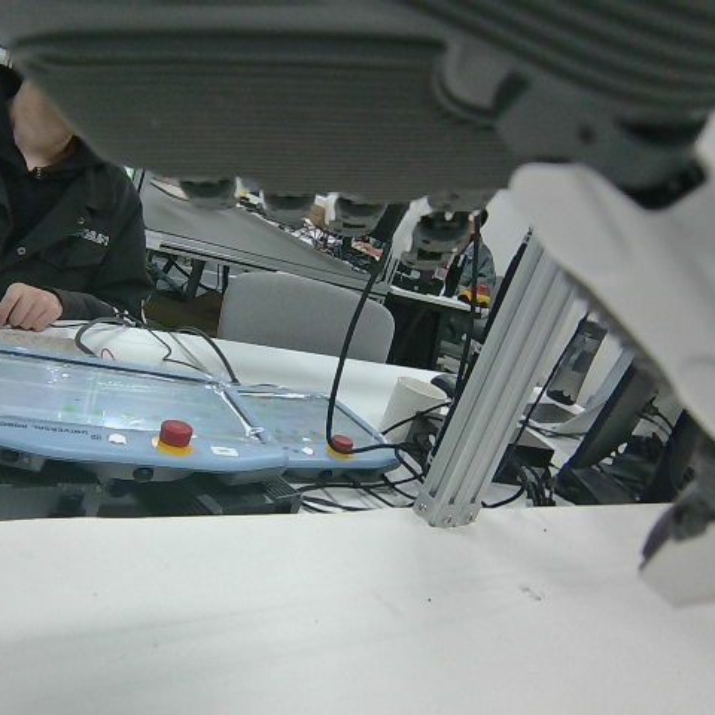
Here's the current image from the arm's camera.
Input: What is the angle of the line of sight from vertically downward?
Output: Approx. 74 deg.
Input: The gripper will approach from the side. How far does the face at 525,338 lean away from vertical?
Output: Approx. 1 deg.
